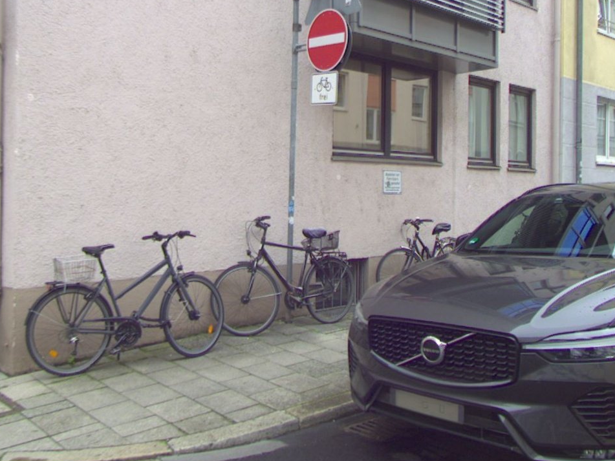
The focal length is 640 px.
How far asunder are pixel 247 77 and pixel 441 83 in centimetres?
362

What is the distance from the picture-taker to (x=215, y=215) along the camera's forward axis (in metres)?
6.48

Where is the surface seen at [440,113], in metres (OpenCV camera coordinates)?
(1.87, -1.60, 9.26)

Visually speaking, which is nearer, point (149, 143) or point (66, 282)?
point (66, 282)

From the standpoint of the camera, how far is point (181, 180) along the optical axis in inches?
243

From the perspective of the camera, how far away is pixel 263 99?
6.85m

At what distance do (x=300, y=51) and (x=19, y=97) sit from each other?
10.7 feet

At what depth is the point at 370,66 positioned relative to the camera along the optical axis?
8727 mm

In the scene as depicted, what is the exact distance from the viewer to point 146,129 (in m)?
5.88

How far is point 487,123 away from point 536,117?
1.22 metres

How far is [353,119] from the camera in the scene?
8.46m

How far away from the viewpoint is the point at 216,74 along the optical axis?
21.0 ft

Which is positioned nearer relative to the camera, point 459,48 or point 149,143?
point 149,143

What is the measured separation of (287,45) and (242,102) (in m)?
0.91

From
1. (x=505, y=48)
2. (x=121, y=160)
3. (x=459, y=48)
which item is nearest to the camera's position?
(x=121, y=160)

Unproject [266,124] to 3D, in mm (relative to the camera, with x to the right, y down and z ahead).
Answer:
(-456, -1113, 6930)

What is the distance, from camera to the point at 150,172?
5.92 meters

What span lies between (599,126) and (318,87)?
1303 cm

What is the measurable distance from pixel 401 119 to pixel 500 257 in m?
5.43

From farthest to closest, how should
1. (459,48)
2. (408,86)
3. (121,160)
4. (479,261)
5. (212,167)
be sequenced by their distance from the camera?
(408,86), (459,48), (212,167), (121,160), (479,261)

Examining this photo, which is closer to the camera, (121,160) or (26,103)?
(26,103)

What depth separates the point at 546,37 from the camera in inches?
447

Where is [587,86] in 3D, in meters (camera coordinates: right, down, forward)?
(5.22, -2.62, 12.51)
